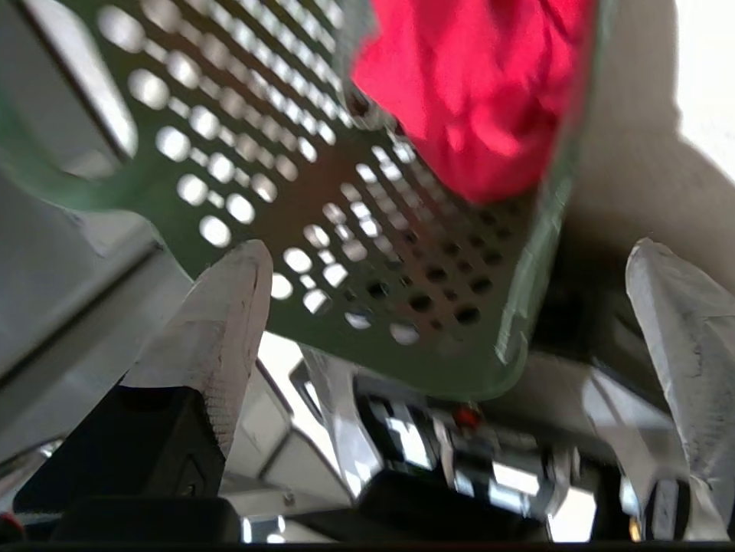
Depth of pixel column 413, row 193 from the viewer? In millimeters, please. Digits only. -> 462
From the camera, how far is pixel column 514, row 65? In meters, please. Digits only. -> 0.287
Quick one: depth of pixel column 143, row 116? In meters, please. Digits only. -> 0.336
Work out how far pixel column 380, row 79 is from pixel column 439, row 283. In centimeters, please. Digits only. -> 15.9
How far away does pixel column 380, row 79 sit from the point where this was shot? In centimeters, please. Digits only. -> 34.8
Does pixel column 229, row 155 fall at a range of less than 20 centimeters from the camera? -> No.
